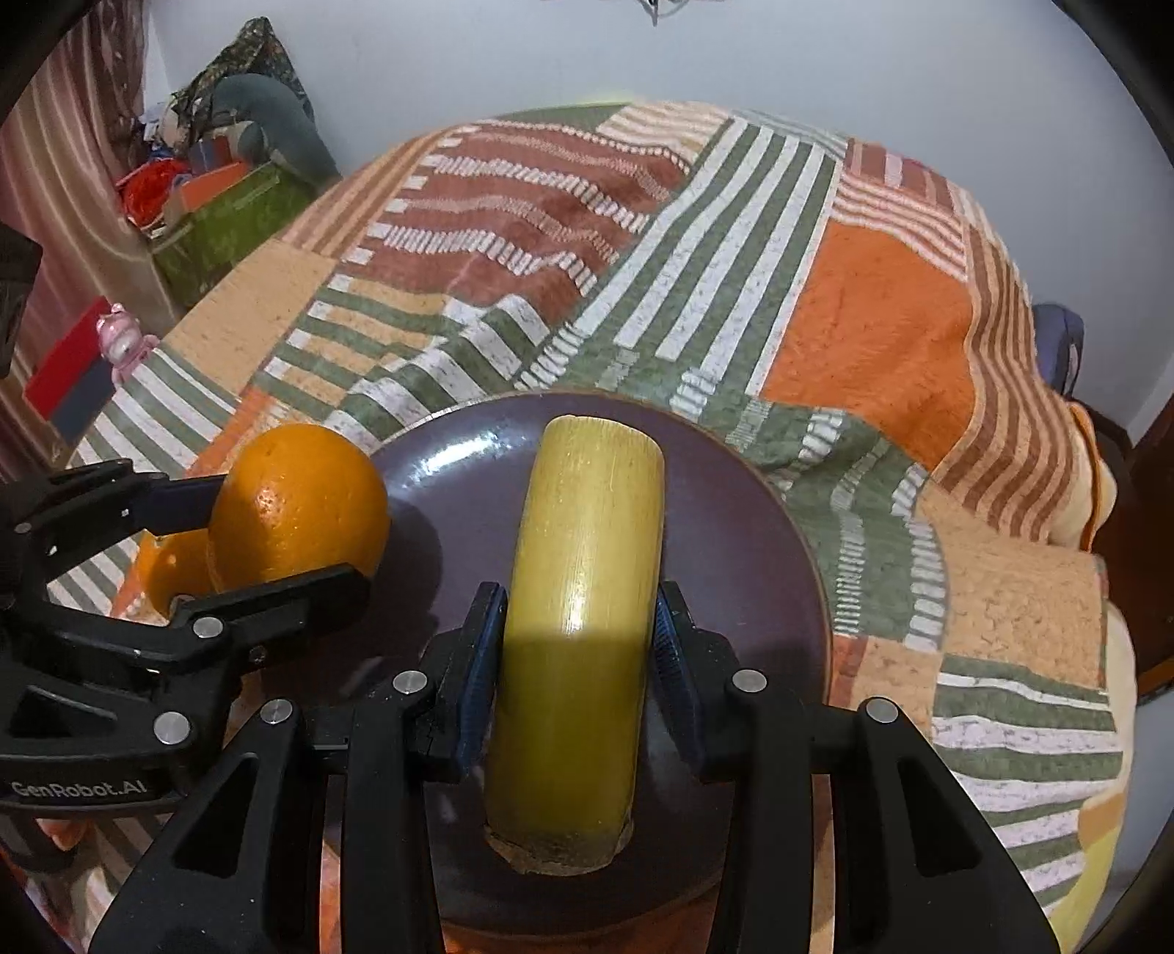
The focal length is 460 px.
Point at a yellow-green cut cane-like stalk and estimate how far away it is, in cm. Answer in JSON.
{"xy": [579, 609], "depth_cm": 9.7}
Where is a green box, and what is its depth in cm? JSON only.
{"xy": [227, 227], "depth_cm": 82.8}
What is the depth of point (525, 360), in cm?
21.8
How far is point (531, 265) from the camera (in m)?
0.24
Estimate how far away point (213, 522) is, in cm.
10.6
